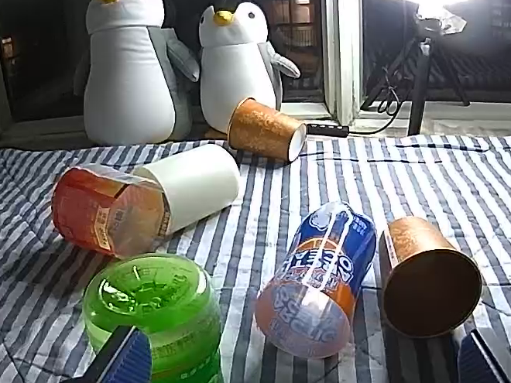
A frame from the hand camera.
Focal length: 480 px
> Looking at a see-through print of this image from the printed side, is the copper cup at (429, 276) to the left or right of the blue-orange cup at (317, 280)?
Right
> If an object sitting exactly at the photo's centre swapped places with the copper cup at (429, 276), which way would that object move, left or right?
Right
